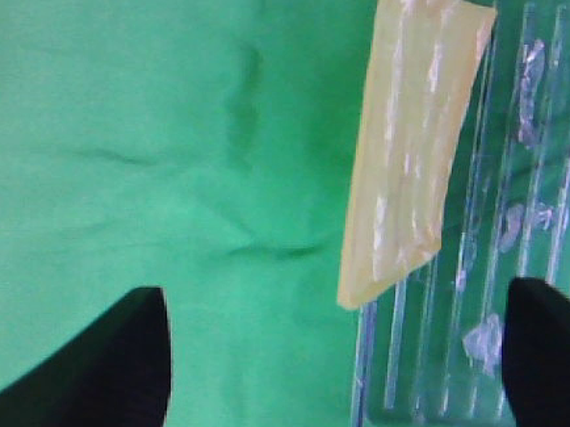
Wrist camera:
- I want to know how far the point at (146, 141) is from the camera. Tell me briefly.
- From where the picture was taken, the point at (146, 141) is about 0.240 m away.
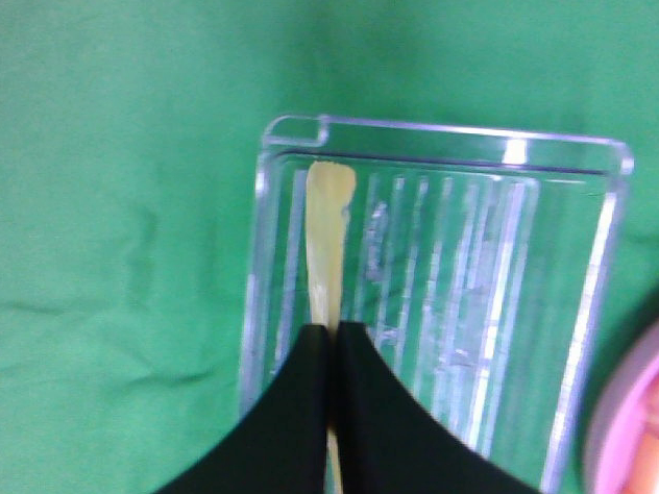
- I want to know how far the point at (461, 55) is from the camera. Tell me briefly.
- From where the picture was taken, the point at (461, 55) is about 0.217 m away.
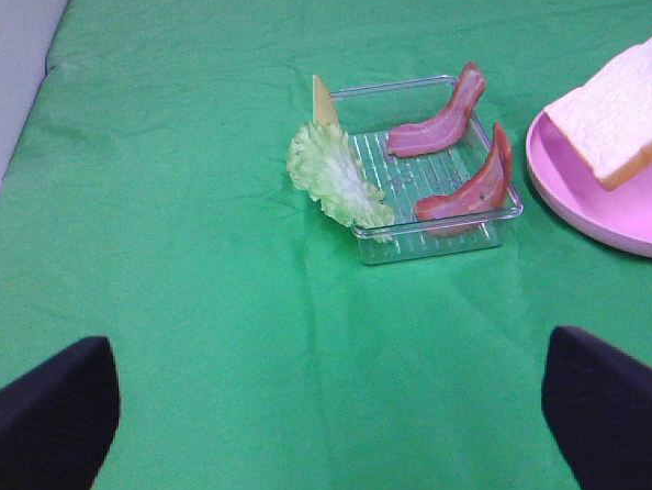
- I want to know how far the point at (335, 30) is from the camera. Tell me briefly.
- From where the picture was taken, the point at (335, 30) is about 0.703 m away.
